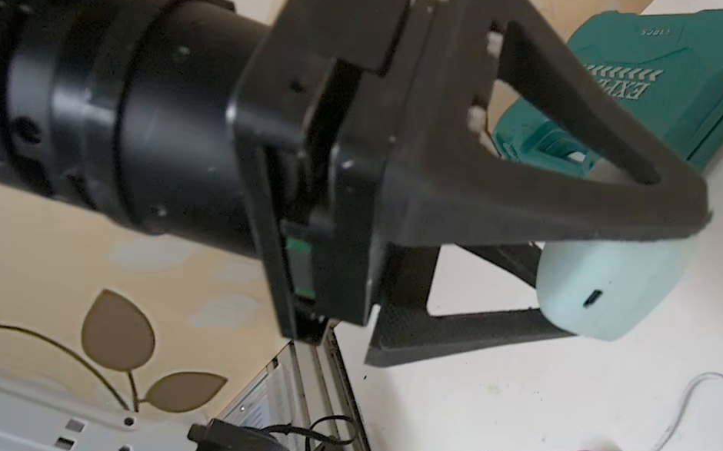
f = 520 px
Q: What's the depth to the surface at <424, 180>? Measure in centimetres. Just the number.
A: 9.4
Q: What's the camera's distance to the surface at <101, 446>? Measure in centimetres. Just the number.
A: 34.5
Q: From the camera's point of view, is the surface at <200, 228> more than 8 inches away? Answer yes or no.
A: no
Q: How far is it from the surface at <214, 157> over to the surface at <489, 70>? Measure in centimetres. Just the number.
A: 6.3
